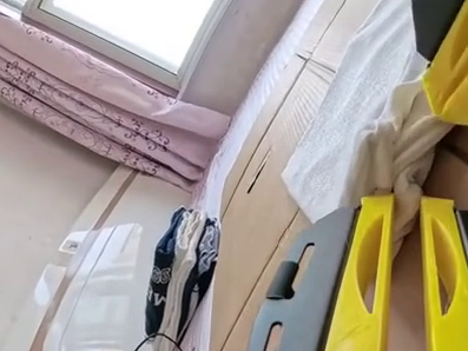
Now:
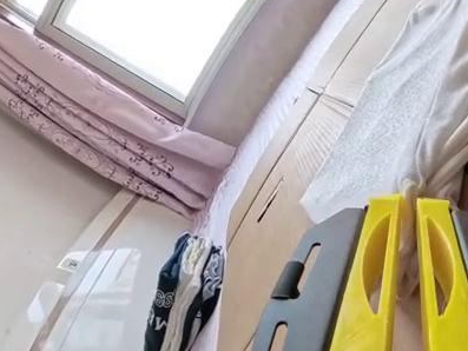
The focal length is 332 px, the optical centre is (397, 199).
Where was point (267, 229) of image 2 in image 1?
[256, 200]
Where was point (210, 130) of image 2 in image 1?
[204, 100]
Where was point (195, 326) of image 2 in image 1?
[193, 300]
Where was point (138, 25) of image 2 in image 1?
[126, 0]
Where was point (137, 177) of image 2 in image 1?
[133, 152]
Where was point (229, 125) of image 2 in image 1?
[223, 94]
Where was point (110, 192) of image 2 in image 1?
[107, 170]
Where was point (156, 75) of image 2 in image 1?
[147, 49]
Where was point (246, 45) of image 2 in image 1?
[237, 12]
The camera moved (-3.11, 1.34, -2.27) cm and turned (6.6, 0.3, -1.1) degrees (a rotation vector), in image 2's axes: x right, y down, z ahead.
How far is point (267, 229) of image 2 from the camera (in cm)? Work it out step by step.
Same point in image 1: (256, 200)
Lens distortion: too large to triangulate
Depth by eye ≈ 86.6 cm
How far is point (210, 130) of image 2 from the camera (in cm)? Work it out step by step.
Same point in image 1: (204, 100)
Lens distortion: too large to triangulate
Depth by eye ≈ 280.4 cm
